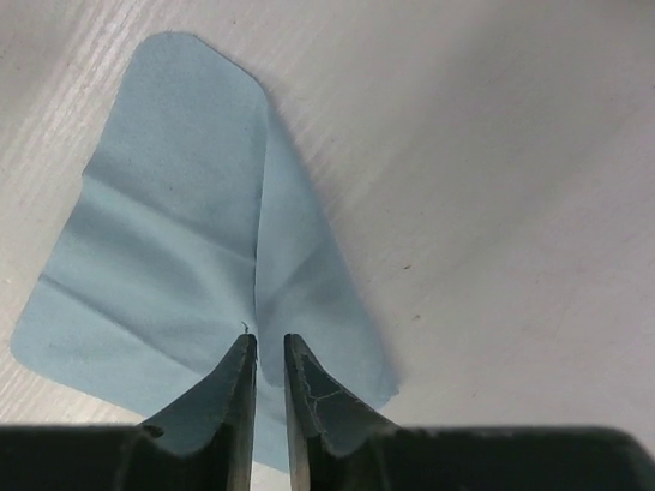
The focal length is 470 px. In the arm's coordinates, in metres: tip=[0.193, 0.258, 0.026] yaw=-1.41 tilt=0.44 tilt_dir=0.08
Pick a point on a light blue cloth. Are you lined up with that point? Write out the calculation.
Light blue cloth: at (197, 234)
Going straight down, the gripper lands at: (268, 315)
Gap right in the image ~ -0.023 m
Gap up in the image ~ 0.030 m
Image right, in the arm's axes = (cos(yaw), sin(yaw)) = (cos(-1.41), sin(-1.41)) = (0.160, -0.987)
Image up, in the arm's axes = (-sin(yaw), cos(yaw)) = (0.987, 0.160)
Move = gap right * image right + gap up * image up = -0.023 * (0.160, -0.987) + 0.030 * (0.987, 0.160) = (0.026, 0.028) m
Goal = tip + move = (0.193, 0.258) + (0.026, 0.028) = (0.219, 0.286) m
Distance to move = sqrt(0.026**2 + 0.028**2) = 0.038 m
Lined up (within 0.02 m)? 0.038 >= 0.02, so no
